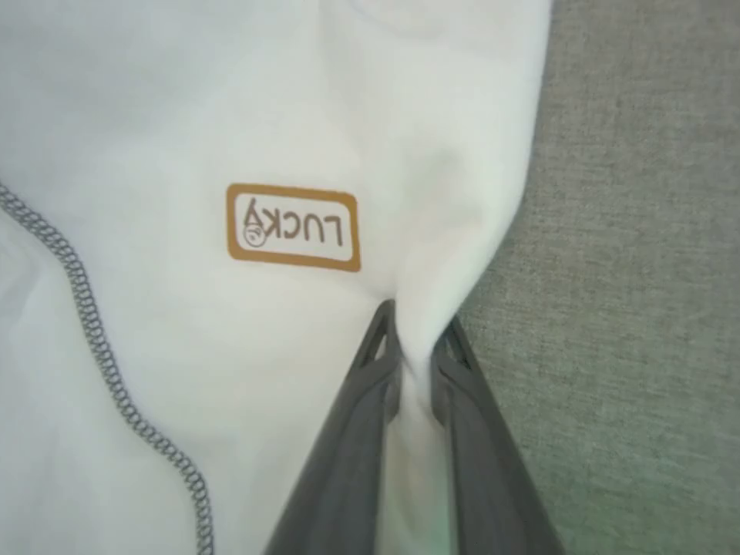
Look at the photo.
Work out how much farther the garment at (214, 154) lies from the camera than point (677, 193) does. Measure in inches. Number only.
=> 1.4
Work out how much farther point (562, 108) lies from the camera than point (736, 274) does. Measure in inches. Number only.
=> 0.8
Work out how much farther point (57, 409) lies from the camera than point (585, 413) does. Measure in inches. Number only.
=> 1.6
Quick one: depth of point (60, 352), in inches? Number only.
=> 5.1
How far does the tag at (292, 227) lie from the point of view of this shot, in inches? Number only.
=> 4.3
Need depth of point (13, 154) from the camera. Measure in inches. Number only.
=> 5.4
